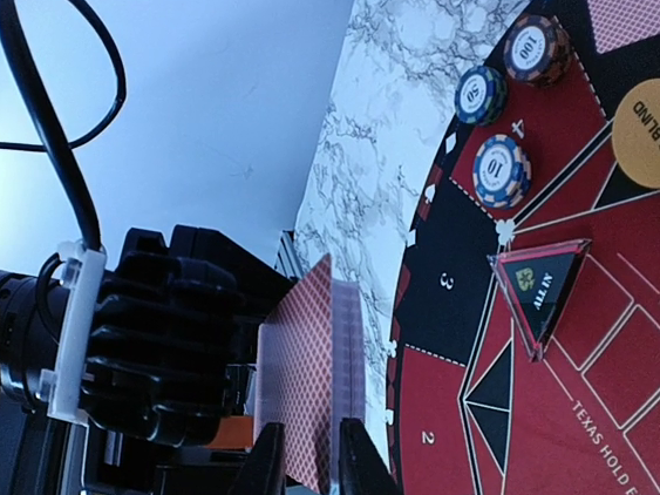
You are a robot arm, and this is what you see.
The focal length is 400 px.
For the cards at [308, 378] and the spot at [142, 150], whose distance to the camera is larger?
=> The spot at [142, 150].
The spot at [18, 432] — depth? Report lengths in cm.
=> 327.6cm.
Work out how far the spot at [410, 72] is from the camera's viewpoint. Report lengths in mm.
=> 344mm.
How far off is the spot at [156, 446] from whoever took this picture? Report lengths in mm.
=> 124mm.
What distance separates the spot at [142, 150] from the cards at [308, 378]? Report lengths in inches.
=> 22.6in.
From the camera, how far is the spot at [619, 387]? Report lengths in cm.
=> 14.3cm.
